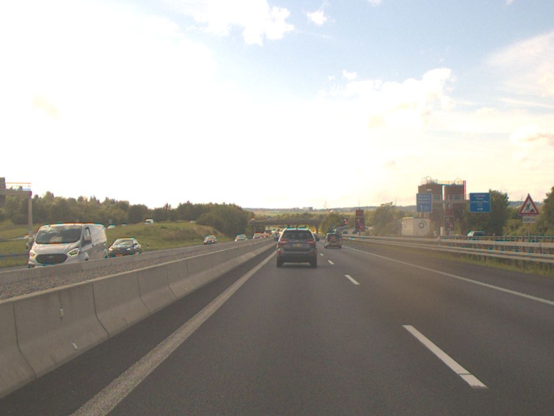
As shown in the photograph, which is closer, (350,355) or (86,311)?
(350,355)

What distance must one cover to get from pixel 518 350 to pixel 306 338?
309 cm

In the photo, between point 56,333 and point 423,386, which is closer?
point 423,386

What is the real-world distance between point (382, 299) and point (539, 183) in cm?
2796

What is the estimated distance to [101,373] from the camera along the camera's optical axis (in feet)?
31.4

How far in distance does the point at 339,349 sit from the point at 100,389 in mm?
3848

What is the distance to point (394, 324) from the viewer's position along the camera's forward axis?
14.6 meters

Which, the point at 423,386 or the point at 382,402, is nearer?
the point at 382,402

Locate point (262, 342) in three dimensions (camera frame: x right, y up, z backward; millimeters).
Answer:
(-192, -1787, -12135)

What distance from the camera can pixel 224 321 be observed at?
15099mm

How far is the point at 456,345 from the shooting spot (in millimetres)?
11891

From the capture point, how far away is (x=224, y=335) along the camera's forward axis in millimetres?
13120

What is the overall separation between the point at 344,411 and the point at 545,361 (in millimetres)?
3944

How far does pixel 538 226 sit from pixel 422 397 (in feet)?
129

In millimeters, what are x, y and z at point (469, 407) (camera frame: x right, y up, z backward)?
(1735, -1709, -7749)

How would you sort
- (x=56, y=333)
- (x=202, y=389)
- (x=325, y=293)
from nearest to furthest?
(x=202, y=389) → (x=56, y=333) → (x=325, y=293)

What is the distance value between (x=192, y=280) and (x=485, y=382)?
14.8 meters

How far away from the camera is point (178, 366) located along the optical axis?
1003 cm

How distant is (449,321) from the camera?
49.5 ft

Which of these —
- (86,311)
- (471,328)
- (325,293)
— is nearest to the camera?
(86,311)

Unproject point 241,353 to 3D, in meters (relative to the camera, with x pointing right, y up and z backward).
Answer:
(-0.45, -1.76, -11.12)

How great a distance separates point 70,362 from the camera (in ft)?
33.8

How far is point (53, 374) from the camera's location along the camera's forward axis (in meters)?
9.31
